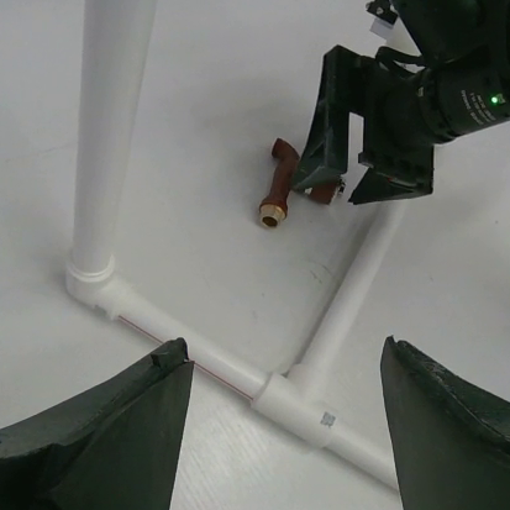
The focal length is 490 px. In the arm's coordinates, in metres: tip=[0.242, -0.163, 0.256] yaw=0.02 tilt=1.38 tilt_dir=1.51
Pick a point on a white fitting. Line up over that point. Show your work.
White fitting: at (120, 17)
Going straight down, the gripper lands at: (158, 462)
Gap right in the image ≈ -0.069 m
Gap up in the image ≈ 0.131 m
Image right, in the arm's axes = (cos(yaw), sin(yaw)) = (cos(0.02), sin(0.02)) = (1.000, 0.020)
Image up, in the arm's axes = (-sin(yaw), cos(yaw)) = (-0.020, 1.000)
Move = gap right × image right + gap up × image up = -0.069 × (1.000, 0.020) + 0.131 × (-0.020, 1.000) = (-0.072, 0.130) m
New position = tip + move = (0.242, -0.163) + (-0.072, 0.130) = (0.170, -0.033) m
Length of the move = √((-0.072)² + 0.130²) = 0.149 m
Lined up already (within 0.02 m)? 0.149 ≥ 0.02, so no
